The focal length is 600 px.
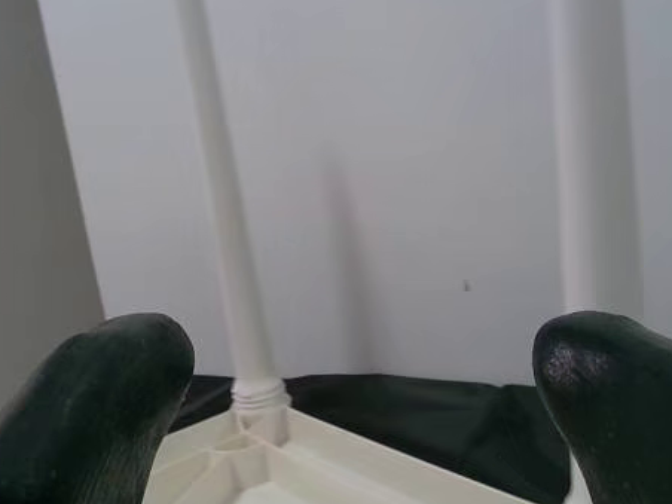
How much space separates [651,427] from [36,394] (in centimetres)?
7.2

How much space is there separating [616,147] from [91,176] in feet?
2.307

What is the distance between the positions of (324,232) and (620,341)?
605 mm

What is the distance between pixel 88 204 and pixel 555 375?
822 millimetres

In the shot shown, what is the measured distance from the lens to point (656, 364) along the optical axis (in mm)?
75

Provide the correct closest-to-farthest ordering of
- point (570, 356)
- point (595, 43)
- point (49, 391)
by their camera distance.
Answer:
point (49, 391) → point (570, 356) → point (595, 43)

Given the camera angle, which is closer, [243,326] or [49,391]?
[49,391]

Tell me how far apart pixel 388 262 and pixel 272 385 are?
224mm

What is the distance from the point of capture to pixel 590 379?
3.38 inches

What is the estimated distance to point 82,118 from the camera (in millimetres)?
809

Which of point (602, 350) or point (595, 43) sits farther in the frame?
point (595, 43)

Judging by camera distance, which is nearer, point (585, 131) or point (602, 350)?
point (602, 350)

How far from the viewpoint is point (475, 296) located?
63.4 centimetres

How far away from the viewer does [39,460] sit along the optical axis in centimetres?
5.8

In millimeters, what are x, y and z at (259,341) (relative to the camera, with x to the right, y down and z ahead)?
(-64, 74, 497)

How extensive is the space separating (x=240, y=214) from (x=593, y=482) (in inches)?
17.07

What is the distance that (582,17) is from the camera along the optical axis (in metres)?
0.286

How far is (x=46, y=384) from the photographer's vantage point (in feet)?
0.223

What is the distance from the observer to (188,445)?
48.0 centimetres

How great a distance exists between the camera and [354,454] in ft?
1.444

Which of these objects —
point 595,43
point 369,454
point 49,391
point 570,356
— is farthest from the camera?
point 369,454

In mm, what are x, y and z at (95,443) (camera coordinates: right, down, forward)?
(-27, 21, 65)

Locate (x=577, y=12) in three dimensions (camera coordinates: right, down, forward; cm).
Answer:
(10.9, -10.8, 28.6)
